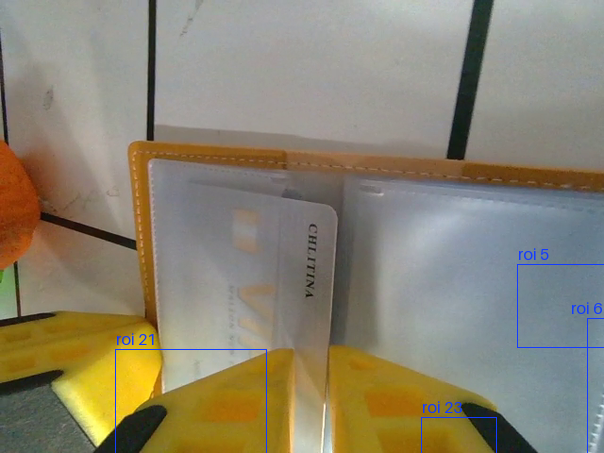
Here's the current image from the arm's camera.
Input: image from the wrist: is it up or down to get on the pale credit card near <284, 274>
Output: up
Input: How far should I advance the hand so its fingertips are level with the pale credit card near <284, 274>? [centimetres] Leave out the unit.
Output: 1.7
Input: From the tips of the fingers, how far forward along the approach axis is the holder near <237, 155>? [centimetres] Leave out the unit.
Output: 3.9
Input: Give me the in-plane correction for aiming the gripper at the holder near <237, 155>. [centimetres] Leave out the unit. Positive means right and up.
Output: -2.1, 4.3
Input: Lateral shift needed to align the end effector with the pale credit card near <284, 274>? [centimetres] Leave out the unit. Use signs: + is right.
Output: -0.7
